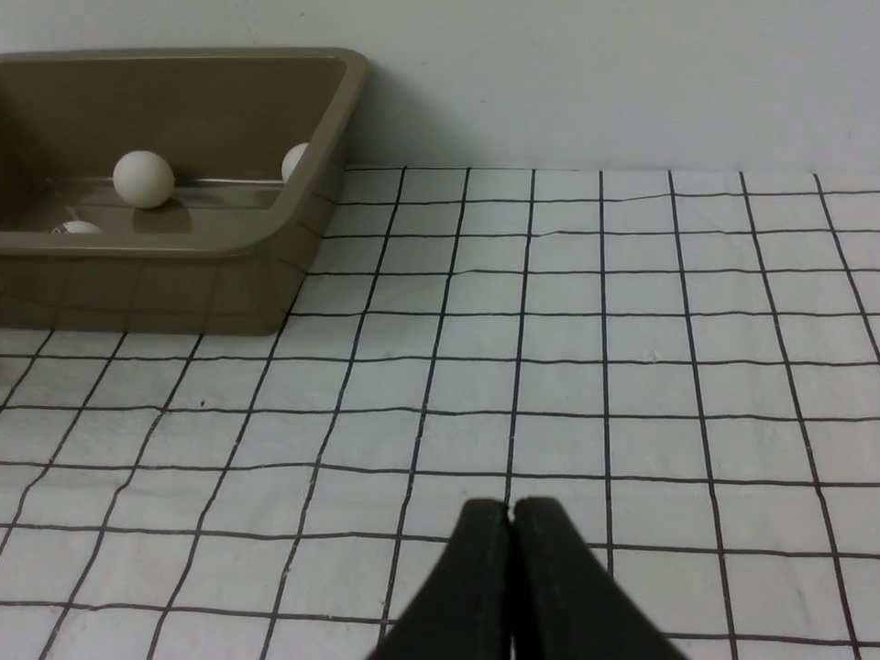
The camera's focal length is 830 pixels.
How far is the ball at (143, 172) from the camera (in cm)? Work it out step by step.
Real size ≈ 3.9 cm
Opposite edges: (143, 151), (143, 208)
Apparent size = 208 - 151 = 57 px
Depth = focal length × real size / apparent size = 830 × 3.9 / 57 = 56.8 cm
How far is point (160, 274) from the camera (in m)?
0.45
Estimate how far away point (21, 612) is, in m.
0.37
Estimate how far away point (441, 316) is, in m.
0.50
